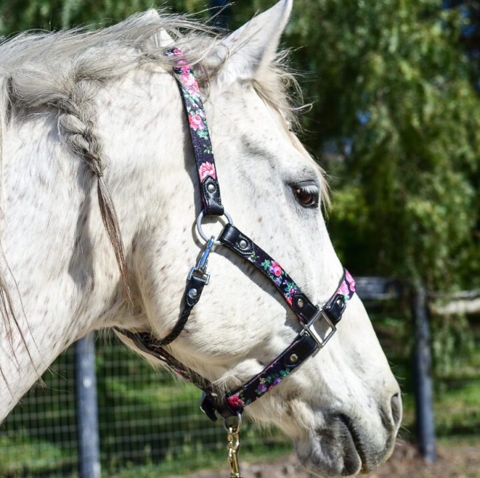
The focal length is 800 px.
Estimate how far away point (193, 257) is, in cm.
98.1
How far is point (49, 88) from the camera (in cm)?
94.5
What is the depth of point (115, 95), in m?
0.975
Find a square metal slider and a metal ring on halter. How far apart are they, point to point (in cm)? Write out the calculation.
Square metal slider: at (314, 331), depth: about 105.7 cm
Metal ring on halter: at (204, 234), depth: about 98.2 cm
Offset in the image plane: about 19.1 cm
Depth offset = 105.7 - 98.2 = 7.5 cm
Distance = sqrt(offset in the image plane^2 + depth offset^2) = sqrt(19.1^2 + 7.5^2) = 20.5 cm
